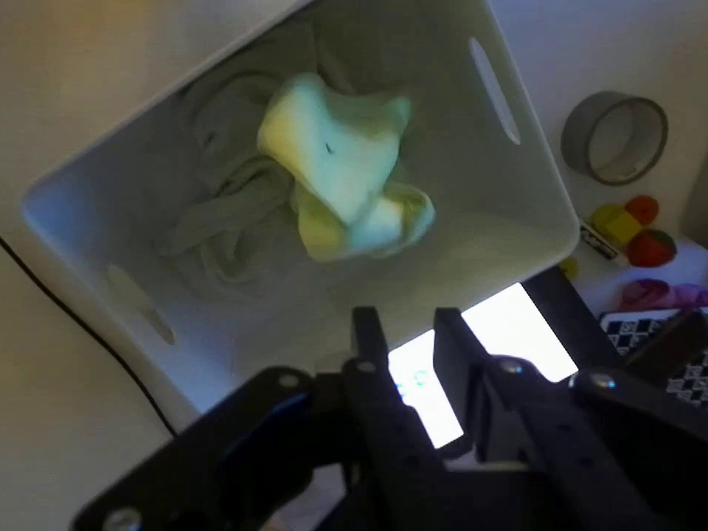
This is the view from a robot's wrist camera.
1. How far does the point at (229, 37) lie from the point of view of this shot? Report lengths in millimetres. Return JSON.
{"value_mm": 518}
2. How far does the point at (656, 206) lie from the point of view of this shot? Report lengths in millimetres. Return JSON.
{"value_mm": 653}
3. How far back from the lens is the point at (130, 499)? Report lengths in millimetres. Return JSON.
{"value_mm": 83}
4. When you look at this picture and think about how far things are from the camera, which would you say is nearer, the point at (650, 194) or the point at (465, 398)? Return JSON.
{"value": "point at (465, 398)"}
5. What's the depth to the point at (555, 344)? Report lengths in millimetres. Return JSON.
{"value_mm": 627}
6. How far away does the point at (198, 113) sit from the point where this was shot? Report lengths in millimetres. Return JSON.
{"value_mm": 510}
7. Estimate the distance that separates the point at (465, 398) and the point at (650, 194). Report lengths in millimetres. Return JSON.
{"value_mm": 610}
8. what's the real distance the point at (198, 113) to the point at (229, 37)
Report lengths in millimetres. Return JSON.
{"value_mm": 81}
